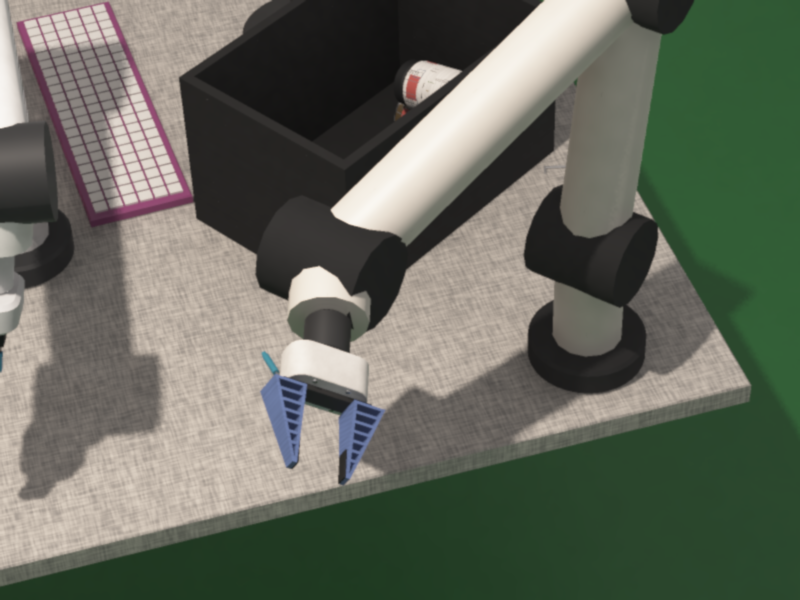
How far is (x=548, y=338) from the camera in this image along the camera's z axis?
242.3cm

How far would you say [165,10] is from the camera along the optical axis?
116.13 inches

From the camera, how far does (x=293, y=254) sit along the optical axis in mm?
2058

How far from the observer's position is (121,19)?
2938mm

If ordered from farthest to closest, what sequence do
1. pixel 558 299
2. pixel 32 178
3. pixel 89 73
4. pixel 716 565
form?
pixel 716 565, pixel 89 73, pixel 558 299, pixel 32 178

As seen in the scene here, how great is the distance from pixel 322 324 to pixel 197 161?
0.594m

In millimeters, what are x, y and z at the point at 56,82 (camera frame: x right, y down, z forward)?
(-451, -285, 2814)

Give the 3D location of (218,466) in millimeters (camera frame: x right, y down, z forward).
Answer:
(-199, 182, 2345)

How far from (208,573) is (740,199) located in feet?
3.793

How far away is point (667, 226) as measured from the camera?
357.6 centimetres

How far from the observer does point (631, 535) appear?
122.09 inches

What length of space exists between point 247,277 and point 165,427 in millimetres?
253

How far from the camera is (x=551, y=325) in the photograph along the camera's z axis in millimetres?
2438

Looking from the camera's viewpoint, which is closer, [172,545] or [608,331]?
[608,331]

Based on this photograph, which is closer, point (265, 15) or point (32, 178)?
point (32, 178)

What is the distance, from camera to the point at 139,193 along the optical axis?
2.649 metres

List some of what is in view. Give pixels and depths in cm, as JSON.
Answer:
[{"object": "keyboard", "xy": [103, 115], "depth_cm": 276.1}]

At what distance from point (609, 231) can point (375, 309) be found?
1.066 feet
